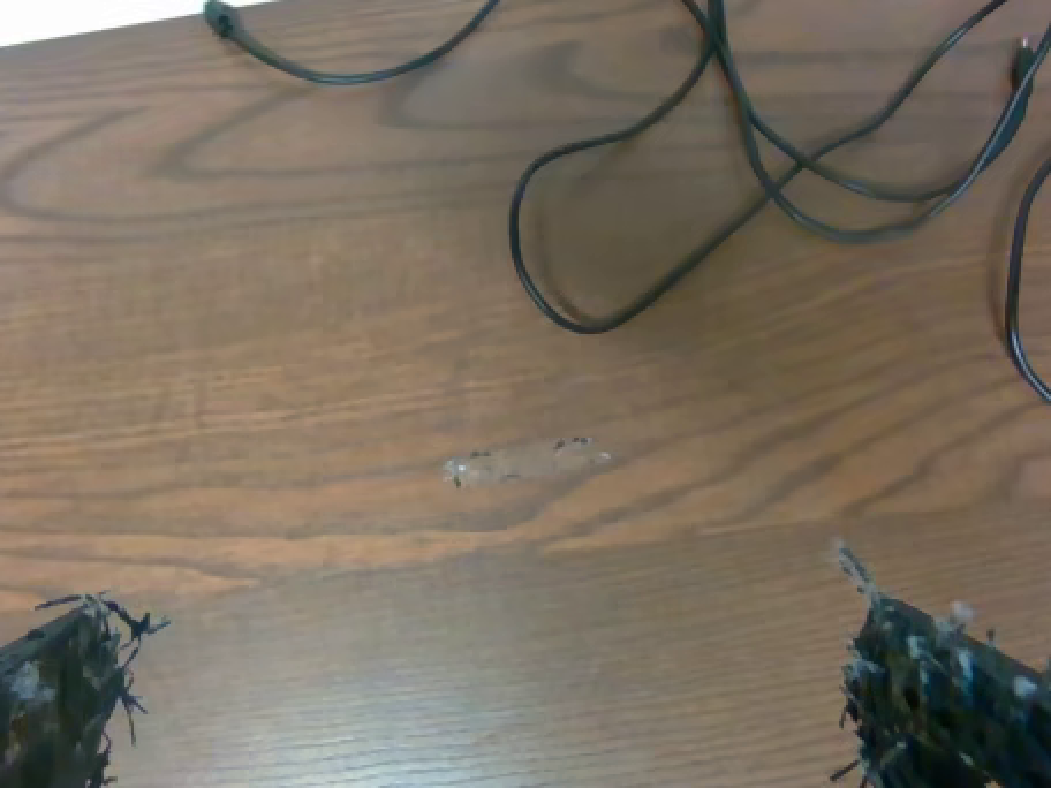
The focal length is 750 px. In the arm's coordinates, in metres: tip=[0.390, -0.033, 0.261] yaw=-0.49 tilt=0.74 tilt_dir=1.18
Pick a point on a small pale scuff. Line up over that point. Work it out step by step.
Small pale scuff: pixel (517, 464)
Spot straight below the gripper: (519, 652)
Offset right in the picture ≈ 0.001 m
Offset up in the picture ≈ 0.090 m
Picture right, in the arm's axes = (cos(yaw), sin(yaw)) = (cos(-0.49), sin(-0.49)) = (0.882, -0.471)
Picture up, in the arm's axes = (-sin(yaw), cos(yaw)) = (0.471, 0.882)
Move = offset right × picture right + offset up × picture up = 0.001 × (0.882, -0.471) + 0.090 × (0.471, 0.882) = (0.043, 0.079) m
New position = tip + move = (0.390, -0.033) + (0.043, 0.079) = (0.433, 0.046) m
Distance to move = √(0.043² + 0.079²) = 0.090 m
Lined up before the move (within 0.02 m)? 0.090 ≥ 0.02, so no
